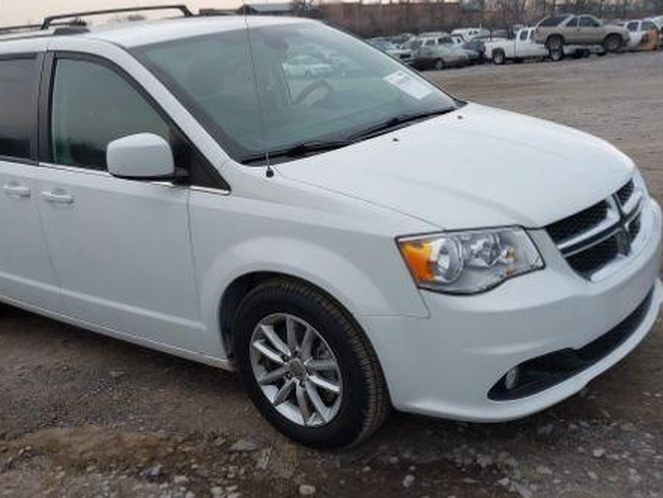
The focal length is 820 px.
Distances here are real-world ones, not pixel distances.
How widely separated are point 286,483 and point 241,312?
0.74 m

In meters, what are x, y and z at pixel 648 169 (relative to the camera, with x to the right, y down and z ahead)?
(3.24, -0.81, 8.59)

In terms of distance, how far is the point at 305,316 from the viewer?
10.8ft

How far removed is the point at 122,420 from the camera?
3.99 metres

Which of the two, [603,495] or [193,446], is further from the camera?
[193,446]

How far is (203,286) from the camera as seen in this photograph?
366cm

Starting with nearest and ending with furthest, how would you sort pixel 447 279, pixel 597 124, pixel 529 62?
pixel 447 279, pixel 597 124, pixel 529 62

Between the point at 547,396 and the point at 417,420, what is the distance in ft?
2.38

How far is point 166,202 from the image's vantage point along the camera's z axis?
12.0 feet

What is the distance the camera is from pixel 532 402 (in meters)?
3.15

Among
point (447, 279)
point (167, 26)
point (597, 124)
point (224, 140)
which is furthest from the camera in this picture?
point (597, 124)

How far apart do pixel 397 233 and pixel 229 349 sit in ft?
3.80

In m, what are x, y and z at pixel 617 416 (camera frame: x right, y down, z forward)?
(1.23, 0.72, 3.61)

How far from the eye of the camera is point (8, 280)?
4.79 m

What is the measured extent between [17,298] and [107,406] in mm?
1139

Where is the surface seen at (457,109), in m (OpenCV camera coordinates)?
(0.68, -0.76, 4.47)

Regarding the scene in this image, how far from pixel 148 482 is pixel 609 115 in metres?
12.7

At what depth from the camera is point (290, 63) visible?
432cm

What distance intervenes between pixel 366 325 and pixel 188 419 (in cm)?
126

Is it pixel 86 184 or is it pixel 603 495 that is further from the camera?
pixel 86 184

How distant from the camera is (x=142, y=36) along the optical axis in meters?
4.08

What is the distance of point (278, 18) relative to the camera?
476 cm

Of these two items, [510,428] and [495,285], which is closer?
[495,285]
